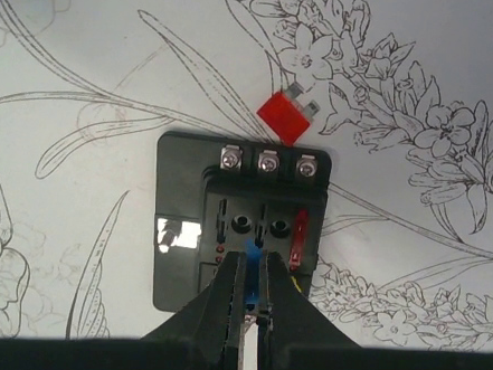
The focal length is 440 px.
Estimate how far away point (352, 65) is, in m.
0.17
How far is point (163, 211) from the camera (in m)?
0.19
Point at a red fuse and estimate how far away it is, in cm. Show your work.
Position in the image: (290, 119)
Opposite edges: (273, 95), (306, 130)
Apparent span = √((306 - 273)² + (130 - 95)²) = 48 px
Real span ≈ 1.9 cm
Depth = focal length · real span / apparent span = 440 · 1.9 / 48 = 17.4 cm
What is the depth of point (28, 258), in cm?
20.6
